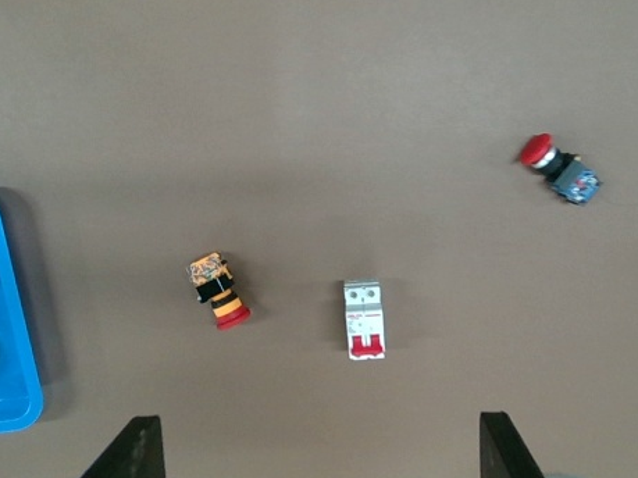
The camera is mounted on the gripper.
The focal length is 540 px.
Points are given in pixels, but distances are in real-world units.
Distance between the spot at <599, 168> and the spot at <199, 70> please
Use a full sentence.
Answer:
The 3D distance between the spot at <599, 168> and the spot at <199, 70> comes to 16.6 in.
Measure the straight-line distance from the spot at <6, 220> to the spot at <637, 288>. Use a full sentence.
Answer:
The direct distance between the spot at <6, 220> and the spot at <637, 288> works out to 26.7 in.
Tell me the distance between the spot at <313, 392> and the spot at <623, 409>. Use a full sentence.
Answer:
From the spot at <313, 392> to the spot at <623, 409> it is 13.9 in.
How far away does the spot at <637, 288> sit from the point where this was shot? Use a full sentence.
Answer:
Along the camera's viewing axis, the spot at <637, 288> is 22.1 in out.
what depth is the spot at <623, 409> at
Use a full sentence.
Answer:
From the viewpoint of this photo, the spot at <623, 409> is 23.3 in away.
Give me the depth of the spot at <528, 425>. Use a full sentence.
Answer:
The depth at the spot at <528, 425> is 23.7 in.
what is distance of the spot at <199, 70> to the camera
Use a full sentence.
Answer:
The spot at <199, 70> lies at roughly 21.3 in from the camera.
How far off is the spot at <6, 220> from whoever took this picture? Use a full sentence.
Answer:
The distance from the camera to the spot at <6, 220> is 23.0 in.
